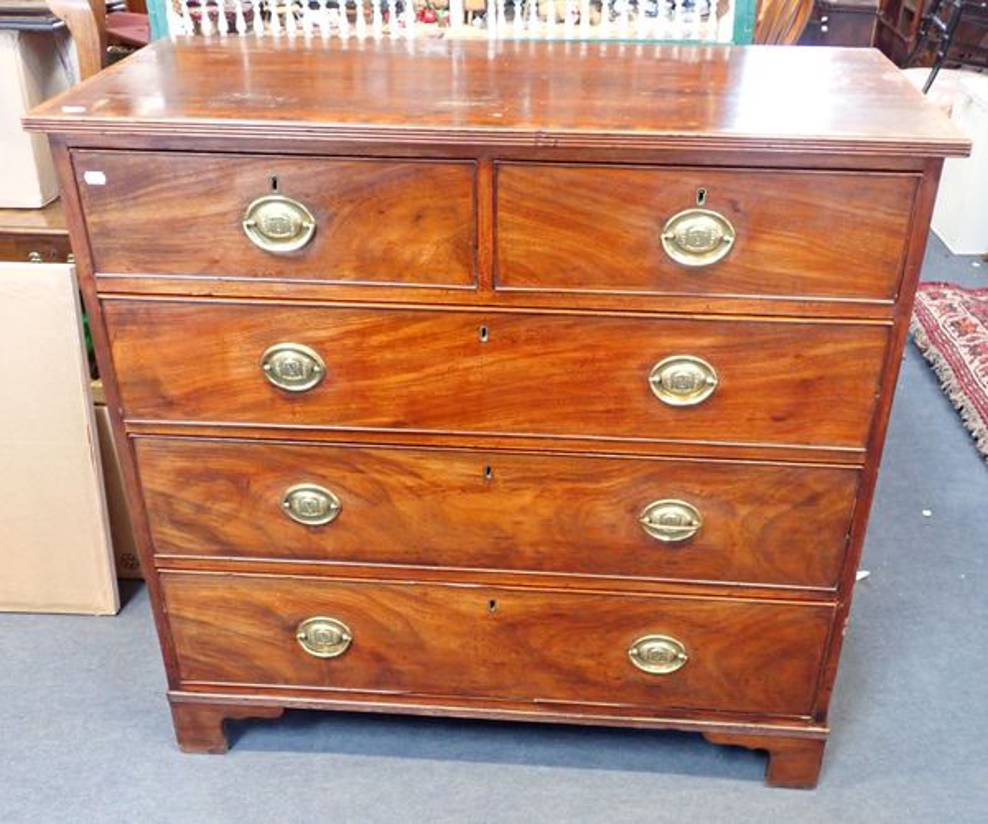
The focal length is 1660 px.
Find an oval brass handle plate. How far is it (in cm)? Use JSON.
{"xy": [697, 238], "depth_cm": 201.5}
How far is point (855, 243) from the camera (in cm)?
200.6
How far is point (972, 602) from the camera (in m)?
2.787
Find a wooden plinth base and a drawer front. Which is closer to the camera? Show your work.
Wooden plinth base: at (779, 750), depth ~ 238.1 cm
Drawer front: at (499, 373), depth ~ 212.8 cm
Depths: 212.8 < 238.1
Closer: drawer front
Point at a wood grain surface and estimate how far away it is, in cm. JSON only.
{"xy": [507, 98], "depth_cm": 209.4}
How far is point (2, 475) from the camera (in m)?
2.656
